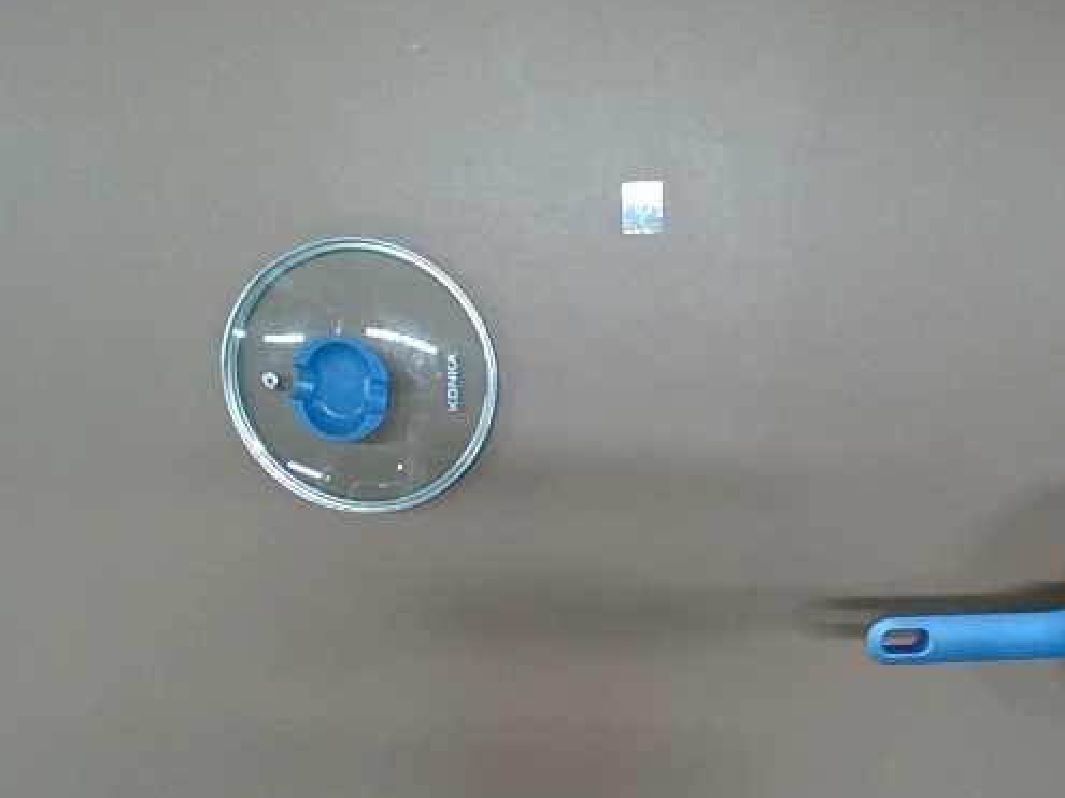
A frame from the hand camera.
Which half of the photo could you skip when looking for the lid, right or left?
Answer:
Right.
Were the lid exchanged with an item placed at the very middle of the picture, in which direction, right or left, would the lid be carried?
Answer:
Right.
